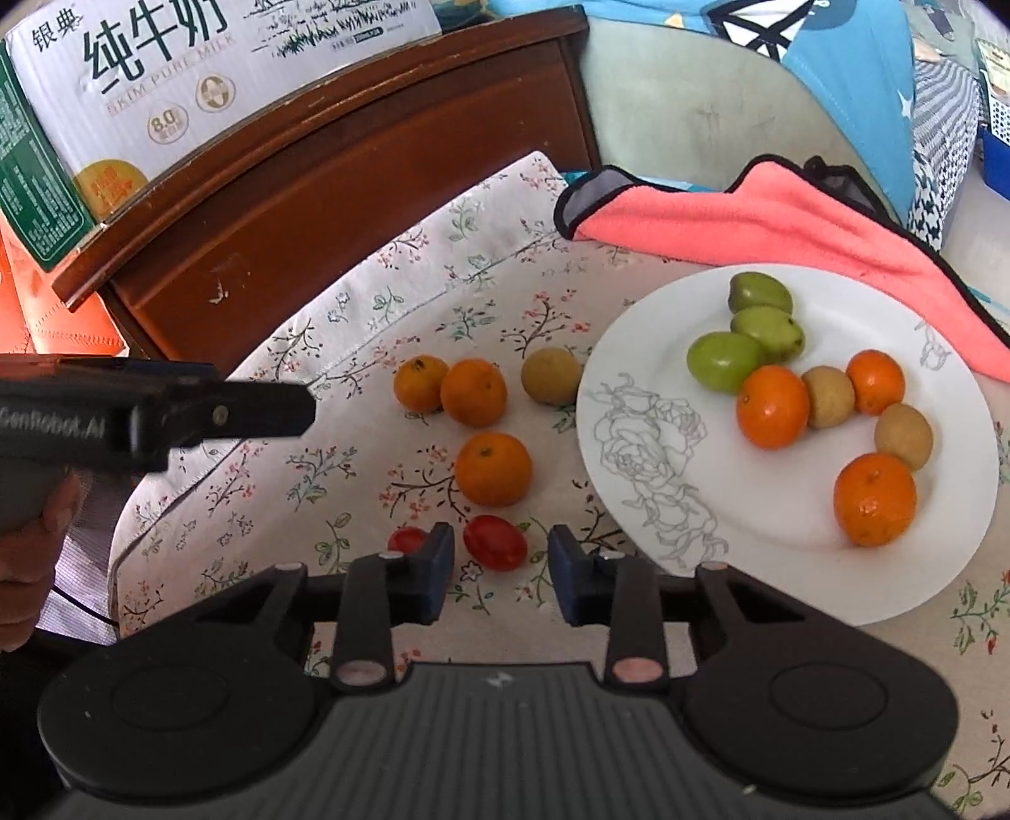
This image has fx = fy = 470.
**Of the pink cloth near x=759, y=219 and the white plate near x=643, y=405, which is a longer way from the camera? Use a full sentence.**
Of the pink cloth near x=759, y=219 and the white plate near x=643, y=405, the one sitting further away is the pink cloth.

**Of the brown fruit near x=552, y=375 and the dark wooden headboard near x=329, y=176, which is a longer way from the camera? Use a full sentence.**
Of the brown fruit near x=552, y=375 and the dark wooden headboard near x=329, y=176, the one sitting further away is the dark wooden headboard.

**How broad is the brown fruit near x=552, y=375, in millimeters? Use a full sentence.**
From the image, the width of the brown fruit near x=552, y=375 is estimated at 29 mm.

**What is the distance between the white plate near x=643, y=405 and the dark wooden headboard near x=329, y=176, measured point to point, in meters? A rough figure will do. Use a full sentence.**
distance from the white plate near x=643, y=405 to the dark wooden headboard near x=329, y=176 is roughly 0.27 m

